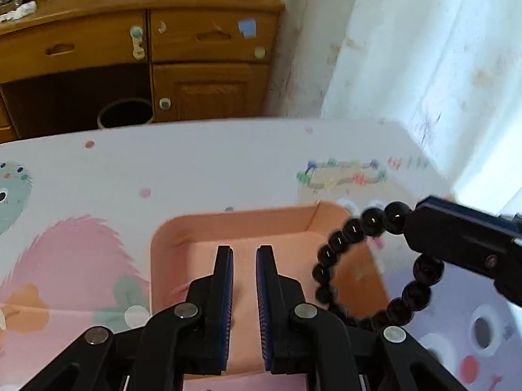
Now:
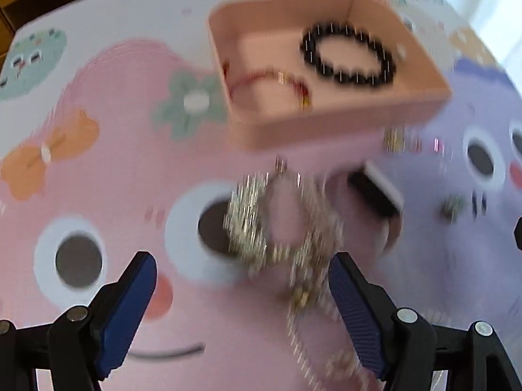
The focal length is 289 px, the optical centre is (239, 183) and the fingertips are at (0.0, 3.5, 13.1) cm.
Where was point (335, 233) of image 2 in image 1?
out of view
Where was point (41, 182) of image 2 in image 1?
out of view
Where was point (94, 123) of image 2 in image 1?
[44, 306]
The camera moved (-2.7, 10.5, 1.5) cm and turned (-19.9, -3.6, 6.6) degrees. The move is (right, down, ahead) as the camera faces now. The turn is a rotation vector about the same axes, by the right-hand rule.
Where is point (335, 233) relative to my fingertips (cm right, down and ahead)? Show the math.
Same point in image 1: out of view, so can't triangulate
Depth by eye ≈ 15.9 cm
Right of the camera ≈ 5.5 cm
Down from the camera ≈ 2.9 cm
From the fingertips = (right, down, depth) - fingertips = (5.5, 2.9, 15.9) - (0.0, 3.5, 13.1) = (5.5, -0.6, 2.8) cm
Would closing now pinch that exact spot? no
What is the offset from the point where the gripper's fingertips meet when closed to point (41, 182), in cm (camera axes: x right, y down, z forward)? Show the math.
Same point in image 1: out of view, so can't triangulate
Depth by eye ≈ 20.2 cm
Right of the camera ≈ -16.6 cm
Down from the camera ≈ -0.1 cm
From the fingertips = (right, down, depth) - fingertips = (-16.6, -0.1, 20.2) - (0.0, 3.5, 13.1) = (-16.6, -3.6, 7.1) cm
Would closing now pinch that exact spot? no
